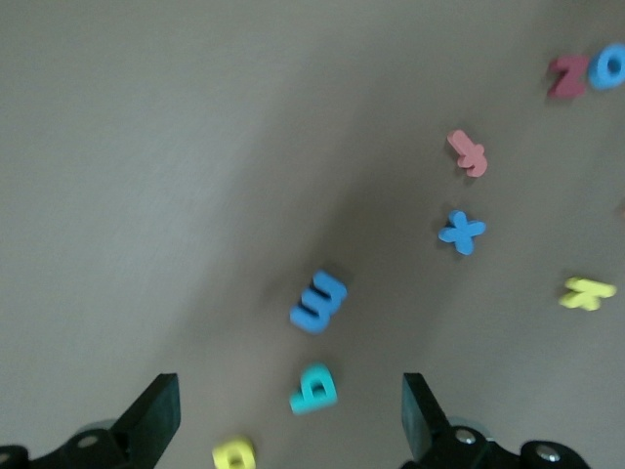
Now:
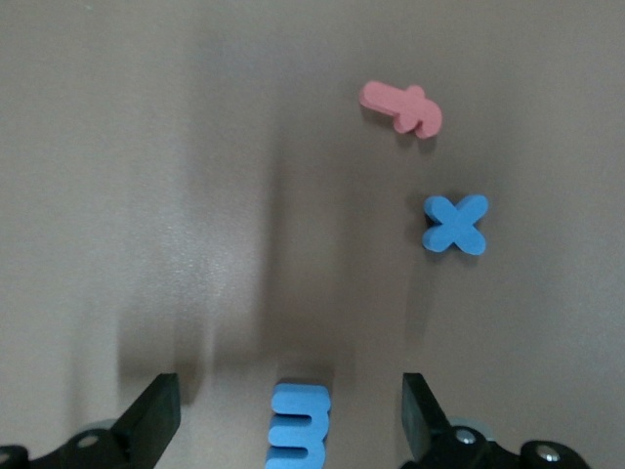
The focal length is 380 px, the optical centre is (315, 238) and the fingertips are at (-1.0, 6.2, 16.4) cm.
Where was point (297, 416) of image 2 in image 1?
[322, 294]
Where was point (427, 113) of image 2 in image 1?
[479, 163]
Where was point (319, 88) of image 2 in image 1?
[430, 117]
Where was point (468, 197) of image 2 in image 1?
[476, 221]
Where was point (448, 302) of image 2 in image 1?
[435, 273]
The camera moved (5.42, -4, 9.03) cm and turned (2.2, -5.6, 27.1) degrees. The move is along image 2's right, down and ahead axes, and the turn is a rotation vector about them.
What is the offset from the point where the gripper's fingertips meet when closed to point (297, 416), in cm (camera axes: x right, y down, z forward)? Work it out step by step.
Same point in image 1: (322, 294)
Lens distortion: small
Corrected for the turn = (322, 294) rotated by (-2.2, 5.6, -27.1) degrees = (387, 291)
Disparity in y = 291 − 416 = -125 px
Pixels from centre = 291 − 238 = 53 px
Depth = (focal length × move down − pixels from centre × move ahead) ÷ disparity = (380 × (-4) − 53 × 9.03) ÷ (-125) = (-1520 − 478.59) ÷ (-125) = -1998.59 ÷ (-125) = 16.0 cm
Right of the camera = (x − centre x) × depth ÷ focal length = (297 − 315) × 16.0 ÷ 380 = -0.8 cm
Down from the camera = (y − centre y) × depth ÷ focal length = (416 − 238) × 16.0 ÷ 380 = 7.5 cm
Offset = (right, down, depth) − fingertips = (-0.8, 7.5, 16.0) − (-1.0, 6.2, 16.4) = (0.2, 1.3, -0.4) cm
Is that point where the fingertips would close? maybe
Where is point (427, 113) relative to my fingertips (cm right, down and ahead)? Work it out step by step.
Same point in image 1: (479, 163)
Lens distortion: small
Corrected for the turn = (479, 163) rotated by (-2.2, 5.6, -27.1) degrees = (470, 98)
Disparity in x = 470 − 427 = 43 px
Pixels from centre = 470 − 315 = 155 px
Depth = (focal length × move right − pixels from centre × move ahead) ÷ disparity = (380 × 5.42 − 155 × 9.03) ÷ 43 = (2059.6 − 1399.65) ÷ 43 = 659.95 ÷ 43 = 15.3 cm
Right of the camera = (x − centre x) × depth ÷ focal length = (427 − 315) × 15.3 ÷ 380 = 4.5 cm
Down from the camera = (y − centre y) × depth ÷ focal length = (113 − 238) × 15.3 ÷ 380 = -5.0 cm
Offset = (right, down, depth) − fingertips = (4.5, -5.0, 15.3) − (-1.0, 6.2, 16.4) = (5.5, -11.2, -1.1) cm
Is that point where the fingertips would close? no
